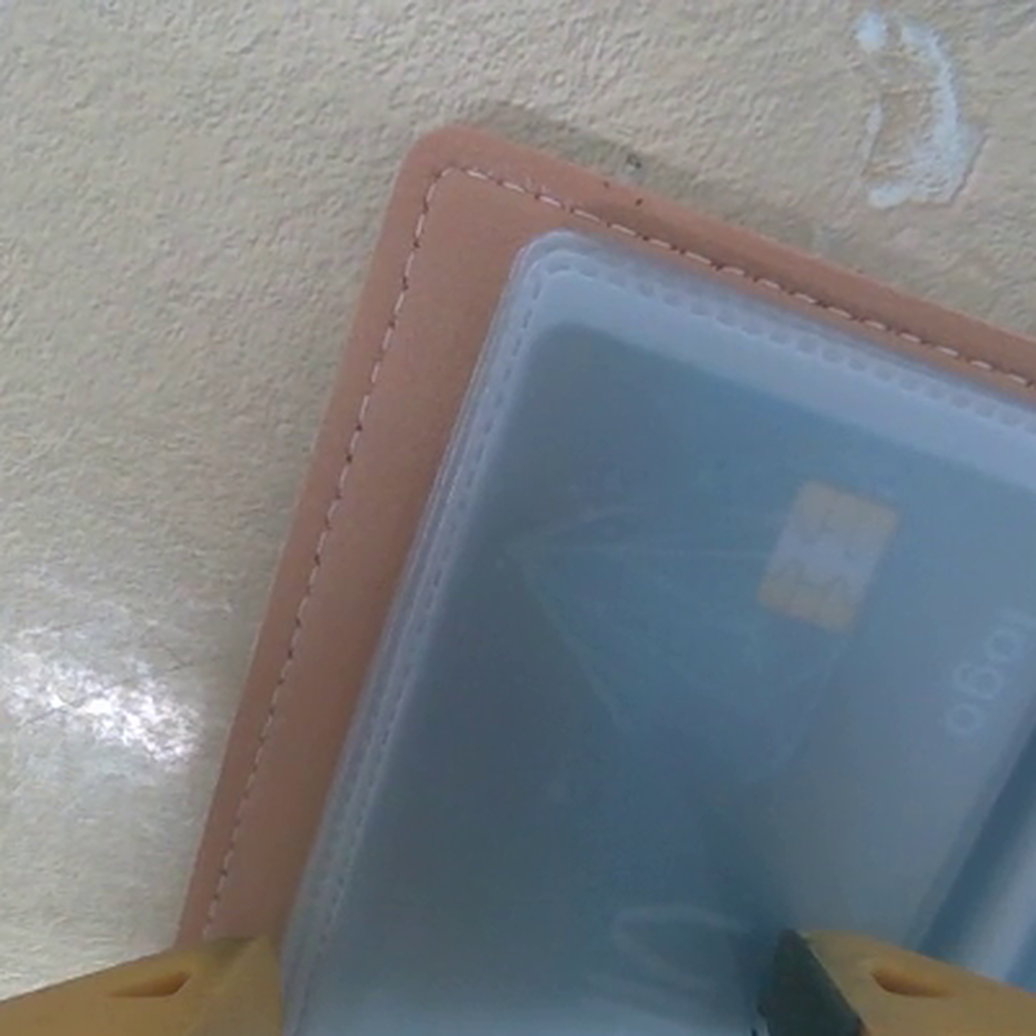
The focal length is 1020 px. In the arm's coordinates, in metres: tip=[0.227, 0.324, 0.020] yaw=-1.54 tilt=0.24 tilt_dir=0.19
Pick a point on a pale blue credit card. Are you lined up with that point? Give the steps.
Pale blue credit card: pixel (737, 675)
Going straight down, the gripper lands at: (532, 962)
Offset right in the picture ~ 0.018 m
Offset up in the picture ~ 0.029 m
Picture right, in the arm's axes = (cos(yaw), sin(yaw)) = (cos(-1.54), sin(-1.54)) = (0.031, -1.000)
Picture up, in the arm's axes = (-sin(yaw), cos(yaw)) = (1.000, 0.031)
Move = offset right * picture right + offset up * picture up = 0.018 * (0.031, -1.000) + 0.029 * (1.000, 0.031) = (0.030, -0.017) m
Target = tip + move = (0.227, 0.324) + (0.030, -0.017) = (0.257, 0.307) m
Distance to move = sqrt(0.030**2 + (-0.017)**2) = 0.034 m
Lined up (within 0.02 m)? 0.034 >= 0.02, so no
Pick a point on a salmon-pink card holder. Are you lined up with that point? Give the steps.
Salmon-pink card holder: pixel (350, 520)
Going straight down, the gripper lands at: (532, 962)
Offset right in the picture ~ -0.017 m
Offset up in the picture ~ 0.043 m
Picture right, in the arm's axes = (cos(yaw), sin(yaw)) = (cos(-1.54), sin(-1.54)) = (0.031, -1.000)
Picture up, in the arm's axes = (-sin(yaw), cos(yaw)) = (1.000, 0.031)
Move = offset right * picture right + offset up * picture up = -0.017 * (0.031, -1.000) + 0.043 * (1.000, 0.031) = (0.042, 0.018) m
Target = tip + move = (0.227, 0.324) + (0.042, 0.018) = (0.269, 0.342) m
Distance to move = sqrt(0.042**2 + 0.018**2) = 0.046 m
Lined up (within 0.02 m)? 0.046 >= 0.02, so no
